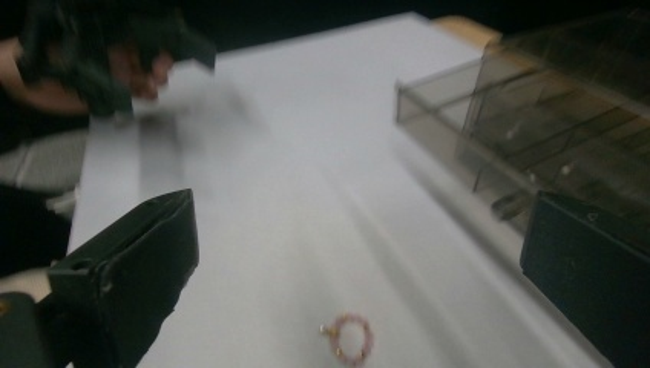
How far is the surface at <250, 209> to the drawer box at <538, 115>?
217 millimetres

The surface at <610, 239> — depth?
68 millimetres

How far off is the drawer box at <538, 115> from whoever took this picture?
212 millimetres

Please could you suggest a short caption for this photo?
Beaded loop and clear organiser on a table

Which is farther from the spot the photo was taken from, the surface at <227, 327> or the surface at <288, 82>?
The surface at <288, 82>

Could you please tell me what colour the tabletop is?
White or pale grey

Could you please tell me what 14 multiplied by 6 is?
84

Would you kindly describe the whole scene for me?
A white tabletop is seen from between two dark gripper jaws, with a small pinkish beaded loop lying near the bottom. A see-through box with compartments stands on the right, one of its drawers apparently pulled open. At the upper left, a person's hand is holding a dark, blurry device.

